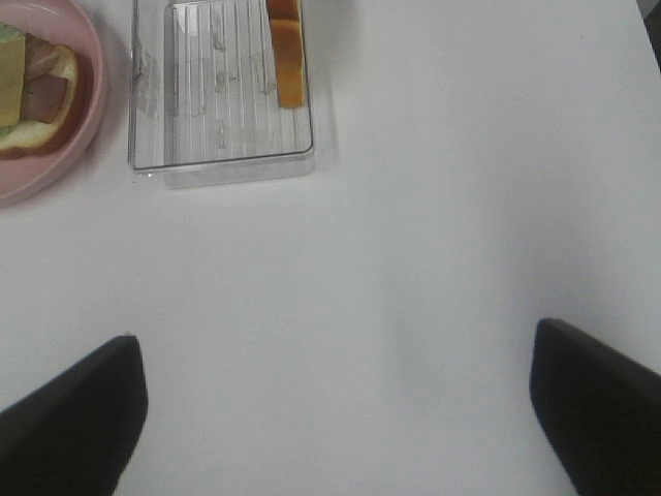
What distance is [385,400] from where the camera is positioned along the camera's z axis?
355 millimetres

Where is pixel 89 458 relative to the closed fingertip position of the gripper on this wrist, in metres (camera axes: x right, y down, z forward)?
(-0.044, 0.010, -0.026)

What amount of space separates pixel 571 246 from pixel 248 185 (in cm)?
24.7

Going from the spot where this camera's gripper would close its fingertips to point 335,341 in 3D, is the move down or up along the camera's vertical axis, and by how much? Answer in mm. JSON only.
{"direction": "down", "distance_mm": 48}

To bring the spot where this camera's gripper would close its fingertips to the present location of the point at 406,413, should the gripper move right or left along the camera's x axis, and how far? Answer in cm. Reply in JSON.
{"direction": "right", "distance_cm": 5.1}

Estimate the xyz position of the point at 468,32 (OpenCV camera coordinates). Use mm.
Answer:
(115, -165, 436)

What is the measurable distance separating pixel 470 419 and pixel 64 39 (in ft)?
1.446

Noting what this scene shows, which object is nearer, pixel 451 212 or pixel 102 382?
pixel 102 382

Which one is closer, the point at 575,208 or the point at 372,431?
the point at 372,431

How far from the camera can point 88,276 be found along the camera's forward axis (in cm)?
39.1

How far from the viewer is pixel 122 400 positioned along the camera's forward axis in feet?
0.351

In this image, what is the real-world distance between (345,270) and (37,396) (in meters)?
0.299

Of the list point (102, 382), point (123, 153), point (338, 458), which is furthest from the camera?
point (123, 153)

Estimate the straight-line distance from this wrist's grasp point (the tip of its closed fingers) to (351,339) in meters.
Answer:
0.252

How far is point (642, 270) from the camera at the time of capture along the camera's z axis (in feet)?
1.222

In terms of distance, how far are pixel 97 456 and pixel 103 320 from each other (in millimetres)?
310

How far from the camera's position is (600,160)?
39.8 centimetres

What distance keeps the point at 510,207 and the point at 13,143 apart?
0.382m

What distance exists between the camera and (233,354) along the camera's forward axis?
369mm

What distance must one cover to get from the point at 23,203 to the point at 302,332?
0.800ft

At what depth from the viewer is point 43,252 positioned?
15.65 inches

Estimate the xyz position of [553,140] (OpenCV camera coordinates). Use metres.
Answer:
(0.173, -0.070, 0.405)

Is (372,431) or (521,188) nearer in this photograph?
(372,431)

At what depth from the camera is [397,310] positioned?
0.372 m

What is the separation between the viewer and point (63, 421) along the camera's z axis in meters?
0.086

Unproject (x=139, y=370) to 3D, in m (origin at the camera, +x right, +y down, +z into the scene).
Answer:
(-0.043, 0.031, 0.116)

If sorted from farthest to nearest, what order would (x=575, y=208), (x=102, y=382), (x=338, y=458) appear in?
(x=575, y=208), (x=338, y=458), (x=102, y=382)
